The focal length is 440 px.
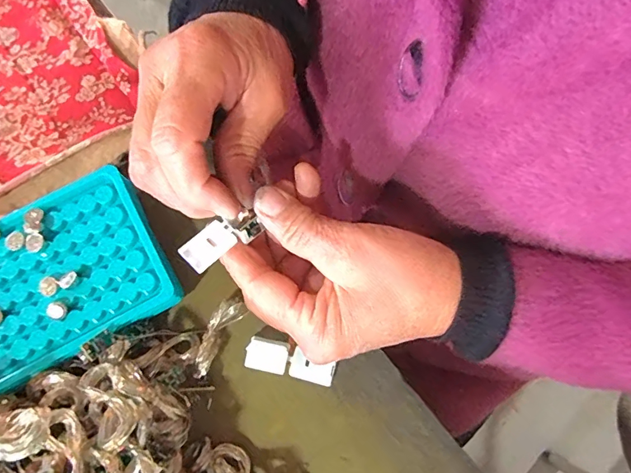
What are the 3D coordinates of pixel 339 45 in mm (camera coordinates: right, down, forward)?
(14, -113, 263)

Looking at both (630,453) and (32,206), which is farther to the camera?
(630,453)

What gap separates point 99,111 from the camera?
306 mm

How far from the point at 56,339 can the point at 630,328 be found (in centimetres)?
30.1

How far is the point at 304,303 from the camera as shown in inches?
8.61

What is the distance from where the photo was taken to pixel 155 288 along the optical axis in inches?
10.27

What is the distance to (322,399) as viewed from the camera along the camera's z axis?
10.85 inches

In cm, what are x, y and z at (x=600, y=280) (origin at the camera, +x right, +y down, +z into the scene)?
(13.5, 2.1, 21.8)

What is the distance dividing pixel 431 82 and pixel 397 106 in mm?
40

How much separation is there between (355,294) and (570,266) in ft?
0.345

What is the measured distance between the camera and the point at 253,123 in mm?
231

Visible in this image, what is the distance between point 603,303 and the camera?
21.3 cm

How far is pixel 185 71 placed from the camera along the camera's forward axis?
19.4 centimetres

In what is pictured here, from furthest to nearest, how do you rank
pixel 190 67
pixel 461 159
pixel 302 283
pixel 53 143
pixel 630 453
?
pixel 630 453, pixel 53 143, pixel 302 283, pixel 461 159, pixel 190 67

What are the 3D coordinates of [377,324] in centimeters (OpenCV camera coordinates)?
(2.9, 4.1, 20.9)

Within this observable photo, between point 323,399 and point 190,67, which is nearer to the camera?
point 190,67

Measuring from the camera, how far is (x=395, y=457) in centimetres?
27.1

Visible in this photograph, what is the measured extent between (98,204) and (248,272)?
114 millimetres

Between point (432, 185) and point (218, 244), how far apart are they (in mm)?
124

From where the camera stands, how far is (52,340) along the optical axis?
0.252 meters

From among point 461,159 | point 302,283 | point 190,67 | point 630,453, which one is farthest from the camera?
point 630,453

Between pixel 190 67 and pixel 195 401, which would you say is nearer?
pixel 190 67

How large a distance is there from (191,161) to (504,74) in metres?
0.137
